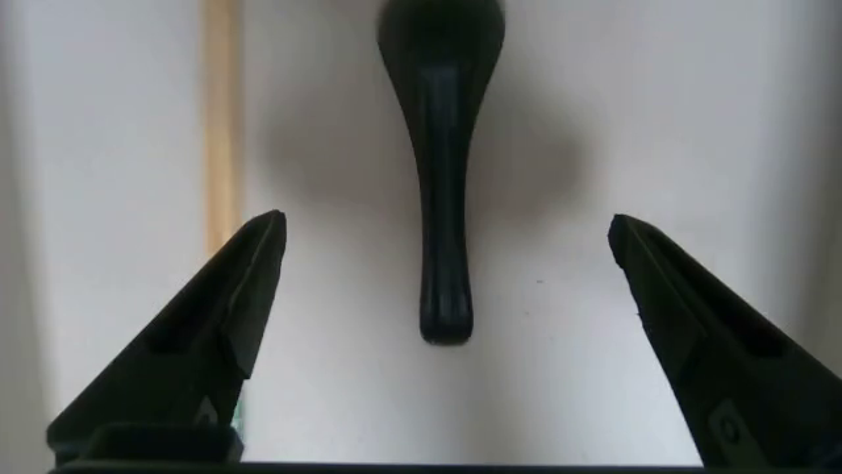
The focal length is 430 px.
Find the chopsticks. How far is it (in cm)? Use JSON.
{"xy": [220, 132], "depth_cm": 18.2}
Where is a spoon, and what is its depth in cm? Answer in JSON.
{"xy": [442, 171], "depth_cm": 16.9}
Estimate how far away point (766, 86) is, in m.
0.17
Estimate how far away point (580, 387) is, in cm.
19.9
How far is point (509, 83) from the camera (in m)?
0.17
